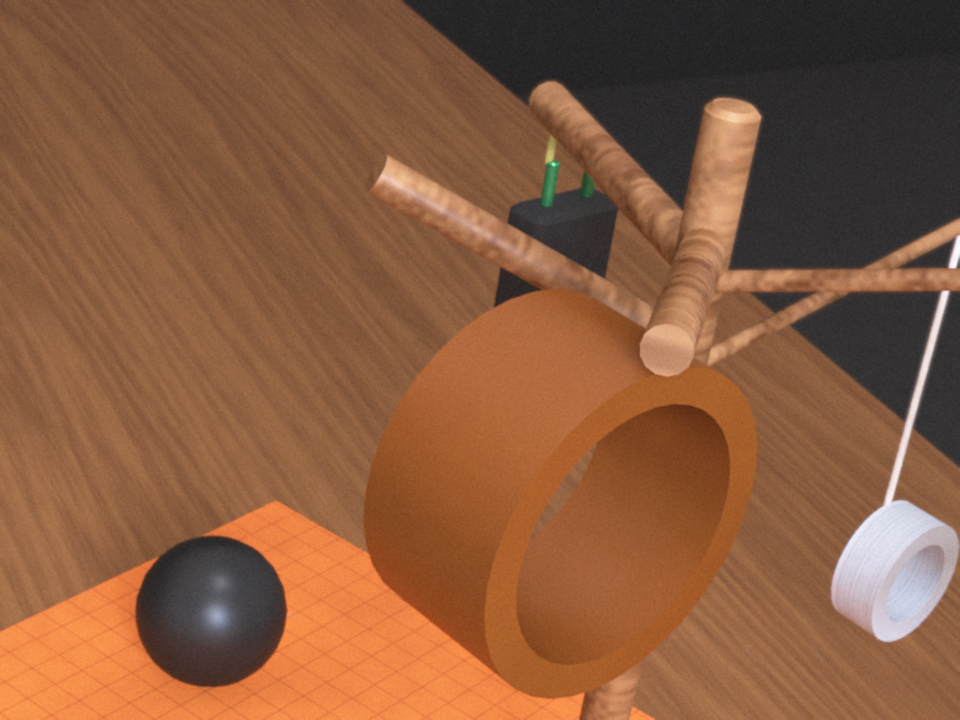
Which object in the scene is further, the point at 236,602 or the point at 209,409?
the point at 209,409

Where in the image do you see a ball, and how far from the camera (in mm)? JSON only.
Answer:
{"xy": [211, 611], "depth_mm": 743}

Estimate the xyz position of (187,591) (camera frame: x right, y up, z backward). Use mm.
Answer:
(-106, -84, -745)

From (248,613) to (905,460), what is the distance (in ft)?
1.329

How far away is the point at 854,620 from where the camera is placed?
2.418 ft

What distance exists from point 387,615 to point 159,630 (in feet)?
0.387

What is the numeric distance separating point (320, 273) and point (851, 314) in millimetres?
1878

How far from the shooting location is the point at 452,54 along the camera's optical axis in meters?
1.473

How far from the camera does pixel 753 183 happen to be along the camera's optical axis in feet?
10.803

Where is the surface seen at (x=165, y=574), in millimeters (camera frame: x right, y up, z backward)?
(-116, -79, -752)

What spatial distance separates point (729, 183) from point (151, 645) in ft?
0.999

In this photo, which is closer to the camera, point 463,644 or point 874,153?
point 463,644

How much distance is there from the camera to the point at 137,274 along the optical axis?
1.082 meters

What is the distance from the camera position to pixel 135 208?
1.157 meters

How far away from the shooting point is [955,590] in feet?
3.009

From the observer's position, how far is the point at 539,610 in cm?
55.8

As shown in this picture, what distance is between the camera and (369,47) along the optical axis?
146.1cm

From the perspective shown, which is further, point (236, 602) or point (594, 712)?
point (236, 602)
